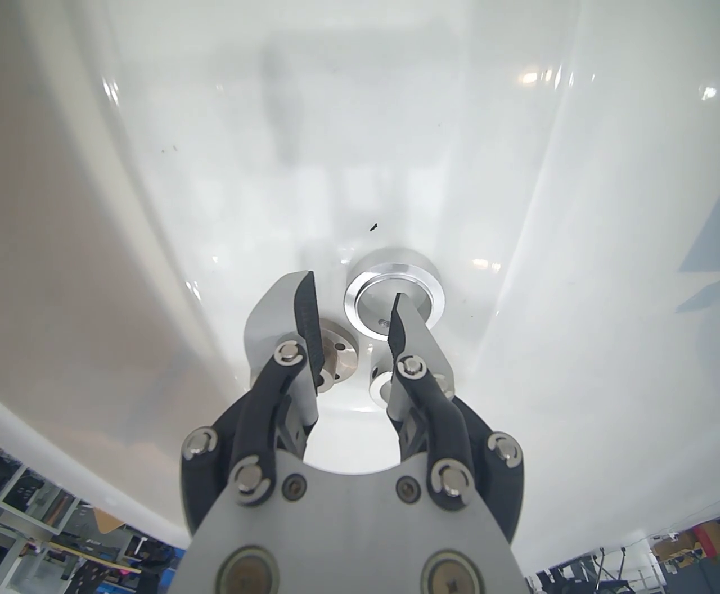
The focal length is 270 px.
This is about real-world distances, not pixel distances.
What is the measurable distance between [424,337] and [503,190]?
0.070m

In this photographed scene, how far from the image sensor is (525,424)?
8.48 inches

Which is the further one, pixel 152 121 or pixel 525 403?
pixel 525 403

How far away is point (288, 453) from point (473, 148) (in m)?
0.121

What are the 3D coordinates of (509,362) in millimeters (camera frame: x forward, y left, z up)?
(170, -102, -40)

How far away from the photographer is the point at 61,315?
95 mm

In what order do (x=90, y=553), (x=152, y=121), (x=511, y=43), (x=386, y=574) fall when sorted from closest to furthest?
(x=386, y=574) < (x=511, y=43) < (x=152, y=121) < (x=90, y=553)

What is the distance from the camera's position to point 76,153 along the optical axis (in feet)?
0.345

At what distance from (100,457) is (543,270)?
0.216m

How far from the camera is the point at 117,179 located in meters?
0.116

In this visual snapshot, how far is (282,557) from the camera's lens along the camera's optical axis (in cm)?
4.9

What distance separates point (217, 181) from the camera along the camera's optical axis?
0.117 meters

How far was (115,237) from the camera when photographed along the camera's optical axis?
12.7cm

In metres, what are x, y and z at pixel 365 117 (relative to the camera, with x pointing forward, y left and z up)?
(0.099, -0.005, 0.069)

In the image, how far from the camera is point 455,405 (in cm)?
8.1

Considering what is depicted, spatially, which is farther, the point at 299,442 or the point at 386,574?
the point at 299,442

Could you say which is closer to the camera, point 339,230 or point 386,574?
point 386,574

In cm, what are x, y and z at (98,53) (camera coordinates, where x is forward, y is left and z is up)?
(8.9, 9.6, 9.4)

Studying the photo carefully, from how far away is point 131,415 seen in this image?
12.2 cm

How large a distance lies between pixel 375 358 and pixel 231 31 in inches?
6.62

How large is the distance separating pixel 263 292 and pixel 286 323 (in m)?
0.059

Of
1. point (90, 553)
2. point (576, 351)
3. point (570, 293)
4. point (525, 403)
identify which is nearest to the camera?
point (570, 293)

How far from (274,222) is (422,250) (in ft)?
0.234
